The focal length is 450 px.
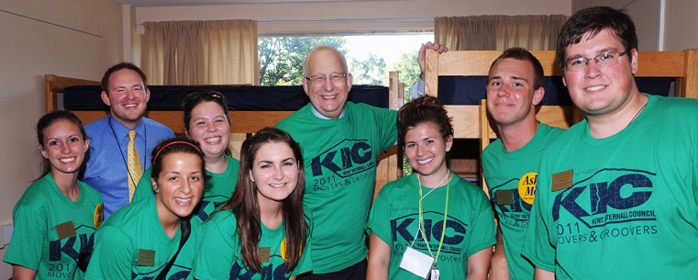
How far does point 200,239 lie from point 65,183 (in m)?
0.84

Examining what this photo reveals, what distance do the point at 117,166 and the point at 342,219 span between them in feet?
4.30

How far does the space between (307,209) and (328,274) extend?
0.32m

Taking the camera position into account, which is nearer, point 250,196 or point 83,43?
point 250,196

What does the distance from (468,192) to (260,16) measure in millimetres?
5562

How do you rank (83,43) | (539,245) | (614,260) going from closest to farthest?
(614,260)
(539,245)
(83,43)

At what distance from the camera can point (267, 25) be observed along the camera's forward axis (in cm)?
684

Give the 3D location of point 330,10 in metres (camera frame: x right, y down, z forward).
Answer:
(-0.27, -1.92, 6.68)

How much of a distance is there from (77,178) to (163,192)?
2.74 feet

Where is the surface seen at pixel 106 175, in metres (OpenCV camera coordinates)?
(-1.32, 0.20, 2.46)

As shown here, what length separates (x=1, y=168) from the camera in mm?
4219

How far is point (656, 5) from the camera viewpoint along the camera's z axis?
13.3 ft

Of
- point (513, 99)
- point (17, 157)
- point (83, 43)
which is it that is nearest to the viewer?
point (513, 99)

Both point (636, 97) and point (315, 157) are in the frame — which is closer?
point (636, 97)

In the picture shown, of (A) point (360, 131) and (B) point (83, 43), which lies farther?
(B) point (83, 43)

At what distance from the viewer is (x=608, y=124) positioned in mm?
1278

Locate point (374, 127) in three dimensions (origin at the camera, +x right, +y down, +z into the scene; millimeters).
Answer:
(132, -66, 2314)

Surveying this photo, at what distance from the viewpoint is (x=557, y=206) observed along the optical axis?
4.46 feet

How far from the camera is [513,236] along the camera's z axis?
1.88 meters

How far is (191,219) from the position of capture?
6.59ft

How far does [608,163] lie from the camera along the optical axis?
1251mm

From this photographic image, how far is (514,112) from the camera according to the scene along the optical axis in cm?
184

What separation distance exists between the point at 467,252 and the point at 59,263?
188cm
